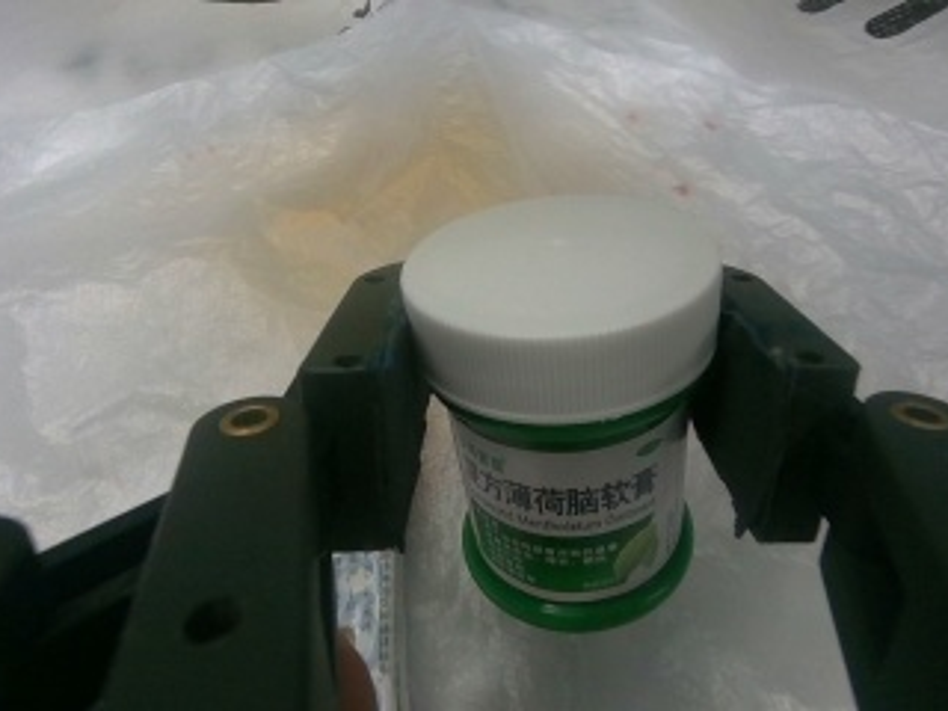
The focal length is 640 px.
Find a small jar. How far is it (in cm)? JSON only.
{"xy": [558, 288], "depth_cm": 8.8}
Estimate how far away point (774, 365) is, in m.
0.078
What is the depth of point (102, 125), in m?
0.191
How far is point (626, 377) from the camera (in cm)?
8.1
